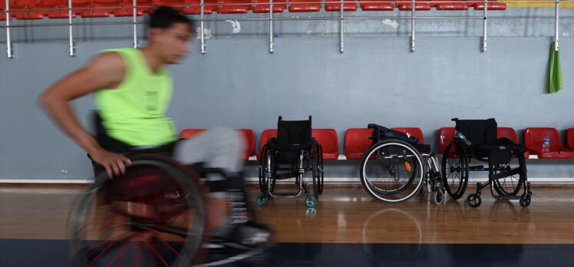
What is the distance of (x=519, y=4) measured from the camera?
16.8 ft

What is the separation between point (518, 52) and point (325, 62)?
1909mm

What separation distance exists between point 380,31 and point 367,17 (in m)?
0.39

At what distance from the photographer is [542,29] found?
16.9ft

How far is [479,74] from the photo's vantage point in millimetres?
4848

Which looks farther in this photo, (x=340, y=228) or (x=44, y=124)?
(x=44, y=124)

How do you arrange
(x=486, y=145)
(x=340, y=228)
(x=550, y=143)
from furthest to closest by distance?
(x=550, y=143) > (x=486, y=145) > (x=340, y=228)

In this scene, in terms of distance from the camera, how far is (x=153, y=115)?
1.55 m

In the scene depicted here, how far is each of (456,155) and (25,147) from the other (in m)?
4.28

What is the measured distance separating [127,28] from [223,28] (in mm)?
1098

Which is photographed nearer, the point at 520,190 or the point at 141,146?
the point at 141,146

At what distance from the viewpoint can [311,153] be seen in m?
4.02

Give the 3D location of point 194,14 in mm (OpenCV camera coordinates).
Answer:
(-1002, -1292, 5258)

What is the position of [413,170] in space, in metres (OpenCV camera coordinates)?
(1.03, 0.30, 3.95)

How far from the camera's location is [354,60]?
4.91m

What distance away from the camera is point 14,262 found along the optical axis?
2223mm

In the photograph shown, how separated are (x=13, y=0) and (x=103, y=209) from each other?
5311mm

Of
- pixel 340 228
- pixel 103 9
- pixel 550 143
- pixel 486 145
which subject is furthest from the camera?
pixel 103 9

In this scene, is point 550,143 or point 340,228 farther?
point 550,143

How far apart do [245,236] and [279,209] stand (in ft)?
7.10

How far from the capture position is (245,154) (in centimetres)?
446

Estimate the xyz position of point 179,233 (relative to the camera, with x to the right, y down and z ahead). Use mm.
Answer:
(-294, 275, 1332)

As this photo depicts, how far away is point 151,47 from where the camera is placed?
1.51 meters
